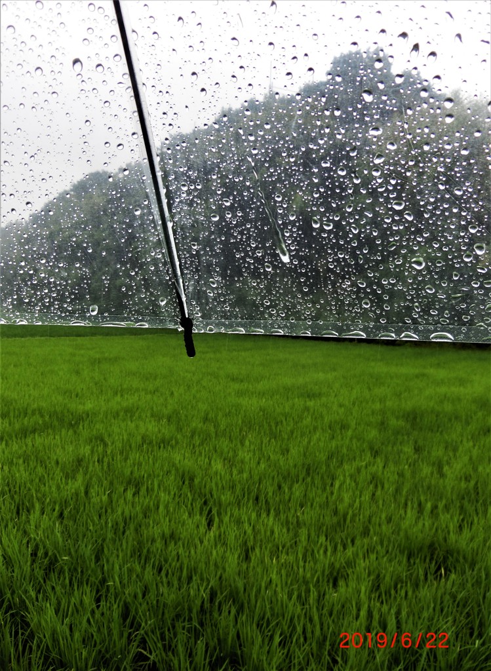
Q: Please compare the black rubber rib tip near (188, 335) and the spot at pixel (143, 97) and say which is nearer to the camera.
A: The spot at pixel (143, 97).
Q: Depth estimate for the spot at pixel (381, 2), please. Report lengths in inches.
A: 4.7in.
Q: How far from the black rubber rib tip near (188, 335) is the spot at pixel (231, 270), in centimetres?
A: 4.6cm.
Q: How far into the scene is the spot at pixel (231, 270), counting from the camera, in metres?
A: 0.182m.
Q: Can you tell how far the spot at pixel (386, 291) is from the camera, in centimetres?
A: 16.0cm.
